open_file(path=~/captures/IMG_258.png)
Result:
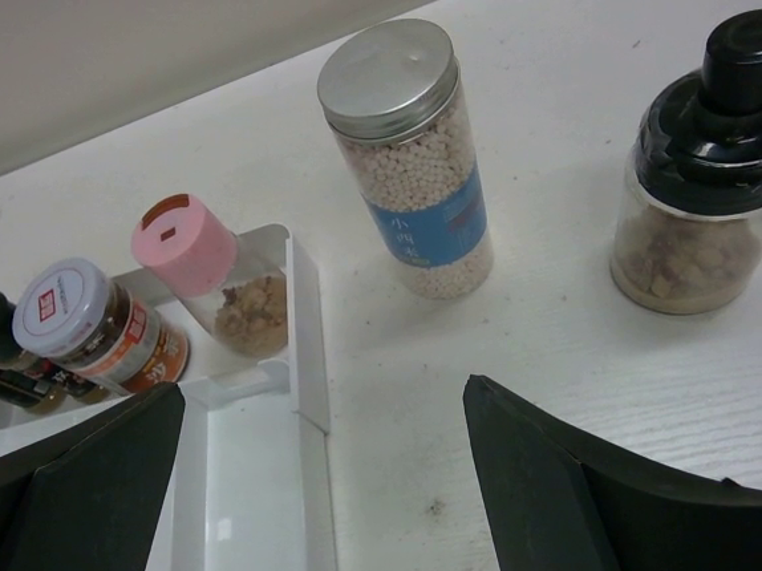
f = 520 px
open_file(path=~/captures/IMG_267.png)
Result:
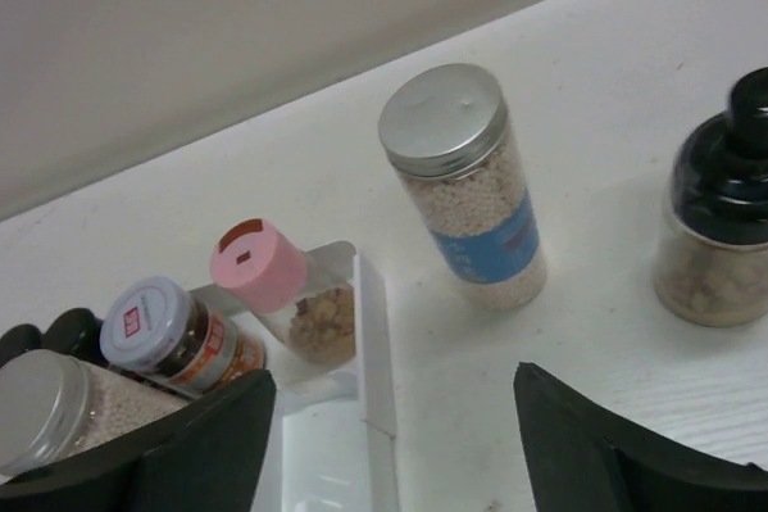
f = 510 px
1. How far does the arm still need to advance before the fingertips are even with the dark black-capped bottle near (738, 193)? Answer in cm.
The dark black-capped bottle near (738, 193) lies ahead of the gripper tips, along the gripper axis, by 8.1 cm.
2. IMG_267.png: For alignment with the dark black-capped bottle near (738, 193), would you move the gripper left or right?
To bring the tool in line with the dark black-capped bottle near (738, 193), nudge it right.
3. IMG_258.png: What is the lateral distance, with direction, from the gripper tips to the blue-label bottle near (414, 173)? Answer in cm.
Seen from the wrist camera, the blue-label bottle near (414, 173) is offset from the fingertips by 3.8 cm to the right.
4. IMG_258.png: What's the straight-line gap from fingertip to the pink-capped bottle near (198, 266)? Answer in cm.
From the end effector fingertips to the pink-capped bottle near (198, 266) it is 15.0 cm.
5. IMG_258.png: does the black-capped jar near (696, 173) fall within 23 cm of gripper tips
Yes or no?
yes
